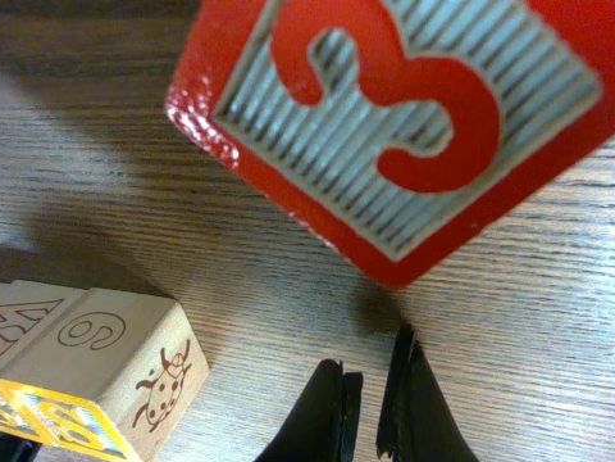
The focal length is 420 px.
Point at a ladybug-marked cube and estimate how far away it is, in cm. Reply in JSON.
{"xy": [108, 376], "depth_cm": 9.1}
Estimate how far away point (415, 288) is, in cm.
8.4
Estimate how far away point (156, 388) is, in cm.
10.3
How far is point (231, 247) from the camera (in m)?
0.092
